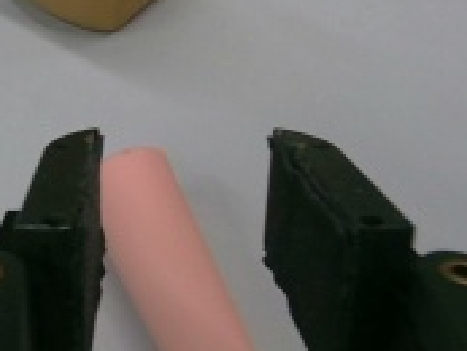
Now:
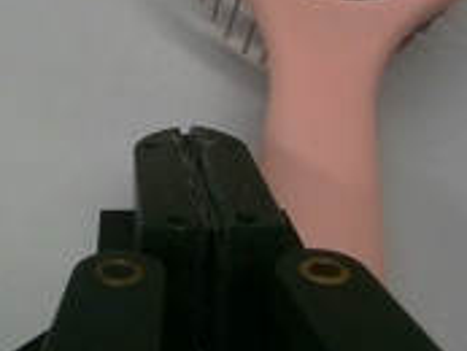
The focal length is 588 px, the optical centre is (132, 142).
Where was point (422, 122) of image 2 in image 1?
out of view
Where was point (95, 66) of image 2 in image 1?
out of view
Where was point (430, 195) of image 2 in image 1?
out of view
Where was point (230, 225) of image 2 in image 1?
on the gripper
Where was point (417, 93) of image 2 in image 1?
out of view
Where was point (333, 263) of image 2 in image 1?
on the gripper
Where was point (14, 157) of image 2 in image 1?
out of view
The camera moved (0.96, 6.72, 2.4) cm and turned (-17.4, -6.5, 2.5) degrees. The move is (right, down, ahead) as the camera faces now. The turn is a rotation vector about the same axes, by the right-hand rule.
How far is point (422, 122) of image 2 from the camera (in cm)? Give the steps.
Match in image 1: out of view, so can't triangulate
Depth ≈ 12.7 cm
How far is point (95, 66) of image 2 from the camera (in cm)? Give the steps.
Match in image 1: out of view, so can't triangulate
Depth ≈ 14.2 cm
